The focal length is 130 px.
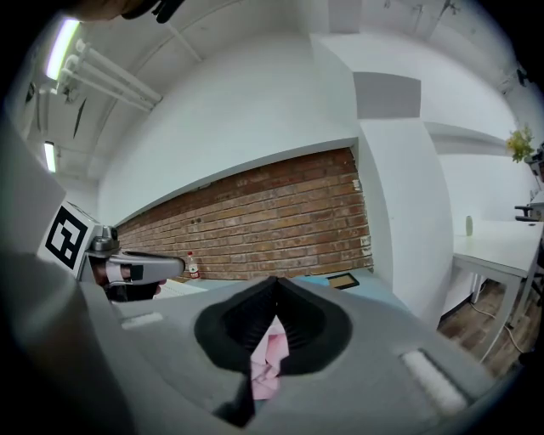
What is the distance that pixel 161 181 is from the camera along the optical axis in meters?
0.814

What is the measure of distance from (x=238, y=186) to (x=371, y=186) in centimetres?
73.9

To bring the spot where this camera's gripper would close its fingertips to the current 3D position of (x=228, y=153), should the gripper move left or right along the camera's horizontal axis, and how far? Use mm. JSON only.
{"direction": "left", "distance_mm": 250}

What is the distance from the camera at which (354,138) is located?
1.692 feet

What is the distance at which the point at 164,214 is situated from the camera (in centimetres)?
97.8

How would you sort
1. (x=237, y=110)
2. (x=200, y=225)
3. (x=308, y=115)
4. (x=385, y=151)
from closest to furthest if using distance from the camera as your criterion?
(x=385, y=151)
(x=308, y=115)
(x=237, y=110)
(x=200, y=225)

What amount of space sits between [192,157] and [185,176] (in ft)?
0.432

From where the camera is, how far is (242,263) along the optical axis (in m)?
0.775

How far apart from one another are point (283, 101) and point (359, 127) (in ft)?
1.418

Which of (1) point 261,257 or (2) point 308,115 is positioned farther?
(1) point 261,257

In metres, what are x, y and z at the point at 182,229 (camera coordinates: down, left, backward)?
(0.124, 0.746, -0.912)

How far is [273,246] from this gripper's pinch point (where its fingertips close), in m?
0.637

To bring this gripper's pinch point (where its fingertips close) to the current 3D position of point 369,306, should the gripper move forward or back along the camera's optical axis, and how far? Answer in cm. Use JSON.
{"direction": "back", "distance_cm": 5.5}

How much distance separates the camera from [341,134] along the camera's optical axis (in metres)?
0.519

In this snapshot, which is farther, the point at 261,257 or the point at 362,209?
the point at 261,257

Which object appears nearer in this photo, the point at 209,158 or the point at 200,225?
the point at 209,158

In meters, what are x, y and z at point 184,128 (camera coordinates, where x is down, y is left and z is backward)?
(-0.665, 0.691, -0.767)

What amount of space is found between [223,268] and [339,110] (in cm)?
118.6

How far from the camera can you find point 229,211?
802 millimetres

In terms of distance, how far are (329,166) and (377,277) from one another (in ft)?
2.041

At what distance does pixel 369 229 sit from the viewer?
603 millimetres

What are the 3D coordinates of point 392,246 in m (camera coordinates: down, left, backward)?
(0.132, -0.484, -0.410)

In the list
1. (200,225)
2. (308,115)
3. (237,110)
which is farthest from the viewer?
(200,225)

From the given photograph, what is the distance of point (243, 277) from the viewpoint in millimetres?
774

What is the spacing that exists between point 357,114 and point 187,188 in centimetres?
107.1

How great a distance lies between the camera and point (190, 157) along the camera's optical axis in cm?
73.0

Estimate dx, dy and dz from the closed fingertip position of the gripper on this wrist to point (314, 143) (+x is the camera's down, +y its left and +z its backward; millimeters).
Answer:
(-392, -196, -443)
